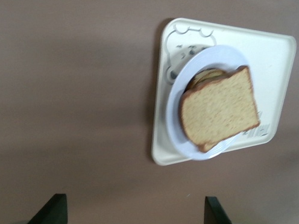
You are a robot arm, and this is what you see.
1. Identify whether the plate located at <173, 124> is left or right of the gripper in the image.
The plate located at <173, 124>? right.
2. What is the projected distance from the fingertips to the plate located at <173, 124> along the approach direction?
Something like 24.8 cm.
